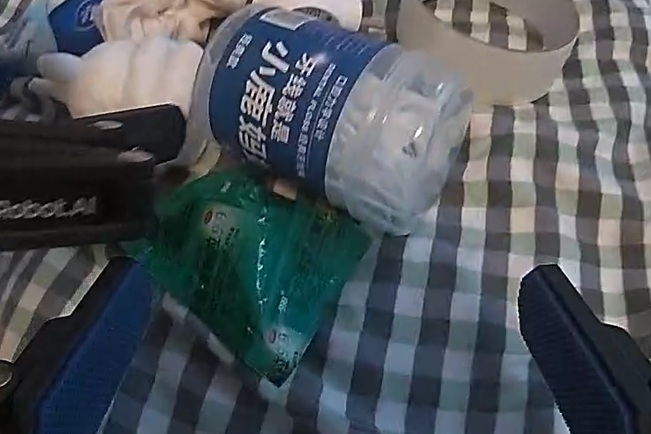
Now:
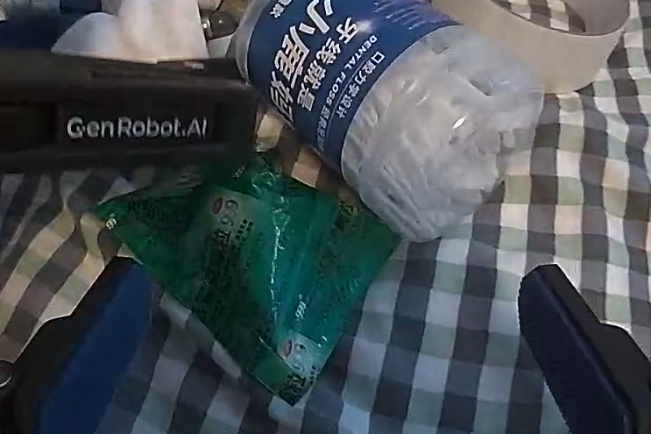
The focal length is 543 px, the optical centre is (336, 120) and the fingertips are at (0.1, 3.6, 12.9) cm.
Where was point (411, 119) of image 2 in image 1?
[377, 138]
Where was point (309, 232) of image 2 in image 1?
[288, 237]
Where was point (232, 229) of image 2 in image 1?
[222, 237]
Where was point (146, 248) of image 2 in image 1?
[148, 257]
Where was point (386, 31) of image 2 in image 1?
[340, 59]
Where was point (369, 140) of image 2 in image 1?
[344, 157]
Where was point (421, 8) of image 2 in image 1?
[366, 39]
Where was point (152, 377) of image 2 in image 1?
[157, 368]
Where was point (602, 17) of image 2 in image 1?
[556, 32]
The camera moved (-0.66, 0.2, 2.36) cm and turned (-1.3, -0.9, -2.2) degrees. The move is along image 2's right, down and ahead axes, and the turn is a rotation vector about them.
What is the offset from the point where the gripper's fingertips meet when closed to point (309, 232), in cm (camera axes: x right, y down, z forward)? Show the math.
Match in image 1: (288, 237)
Lens distortion: too large to triangulate
Depth by eye ≈ 14.9 cm
Right of the camera = (x - centre x) * depth / focal length = (309 - 336) * 14.9 / 543 = -0.7 cm
Down from the camera = (y - centre y) * depth / focal length = (232 - 120) * 14.9 / 543 = 3.1 cm
From the fingertips = (right, down, depth) - fingertips = (-0.7, 3.1, 14.9) - (0.1, 3.6, 12.9) = (-0.8, -0.5, 2.0) cm
Between the fingers? no
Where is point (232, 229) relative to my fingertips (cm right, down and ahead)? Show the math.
Match in image 1: (222, 237)
Lens distortion: small
Without the rotation = (222, 237) rotated by (1.3, 0.9, 2.2) degrees = (227, 220)
Shift in y = 220 - 229 = -9 px, too small to triangulate
Depth by eye ≈ 14.1 cm
Right of the camera = (x - centre x) * depth / focal length = (232 - 336) * 14.1 / 543 = -2.7 cm
Down from the camera = (y - centre y) * depth / focal length = (229 - 120) * 14.1 / 543 = 2.8 cm
From the fingertips = (right, down, depth) - fingertips = (-2.7, 2.8, 14.1) - (0.1, 3.6, 12.9) = (-2.8, -0.8, 1.2) cm
Between the fingers? maybe
